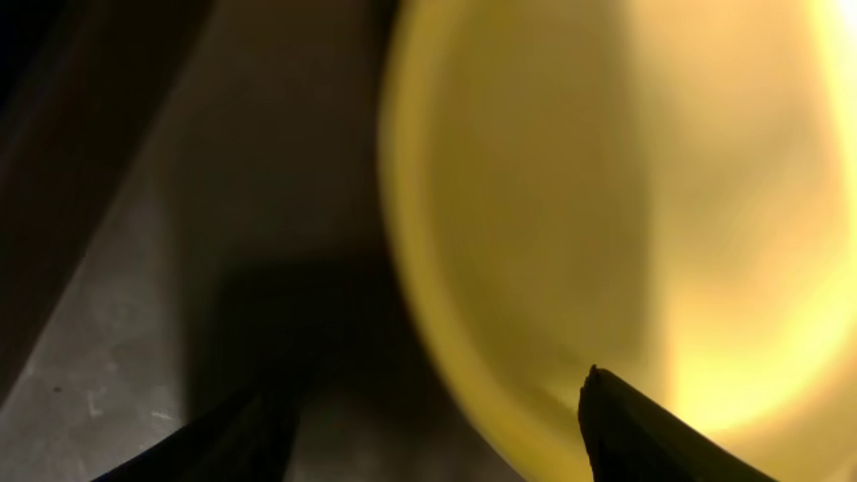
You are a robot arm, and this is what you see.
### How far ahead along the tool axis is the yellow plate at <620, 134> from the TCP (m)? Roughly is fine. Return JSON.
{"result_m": 0.05}

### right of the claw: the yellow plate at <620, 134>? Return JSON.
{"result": true}

